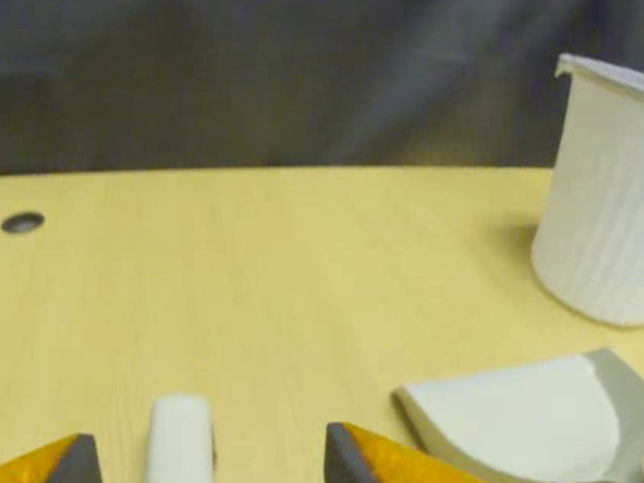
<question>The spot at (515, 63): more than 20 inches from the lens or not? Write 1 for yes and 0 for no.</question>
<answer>1</answer>
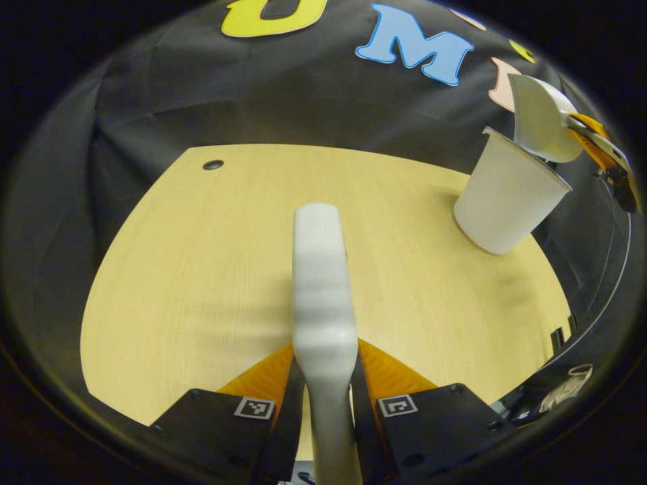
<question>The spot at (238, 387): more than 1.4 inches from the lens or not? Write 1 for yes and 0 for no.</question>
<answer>1</answer>
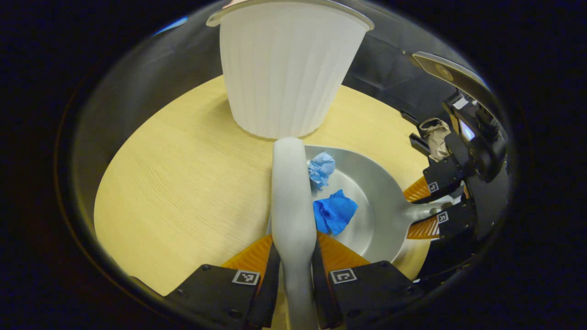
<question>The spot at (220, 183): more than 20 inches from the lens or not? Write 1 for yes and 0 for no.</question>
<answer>0</answer>
